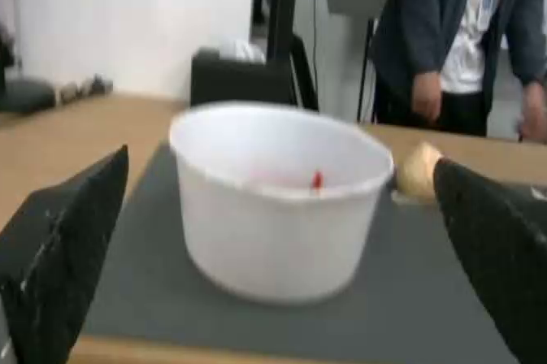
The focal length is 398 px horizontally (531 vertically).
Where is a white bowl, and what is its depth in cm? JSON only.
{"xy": [277, 199], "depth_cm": 30.6}
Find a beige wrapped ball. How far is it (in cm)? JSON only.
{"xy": [419, 171], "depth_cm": 55.9}
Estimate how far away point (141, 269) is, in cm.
37.9
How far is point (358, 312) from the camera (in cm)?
36.0
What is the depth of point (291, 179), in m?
0.510
